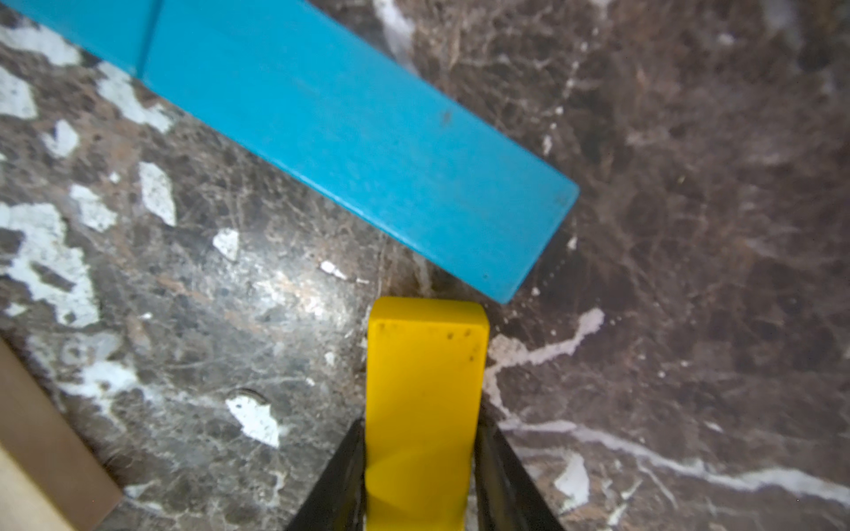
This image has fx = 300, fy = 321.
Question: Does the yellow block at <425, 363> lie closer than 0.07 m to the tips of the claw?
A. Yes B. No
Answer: A

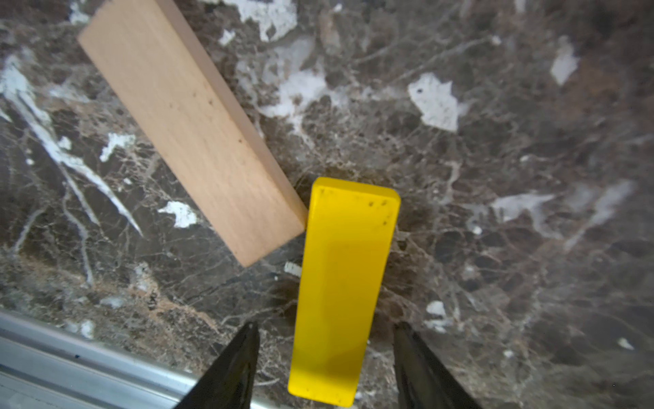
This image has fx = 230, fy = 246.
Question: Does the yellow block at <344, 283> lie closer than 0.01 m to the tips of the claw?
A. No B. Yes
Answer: A

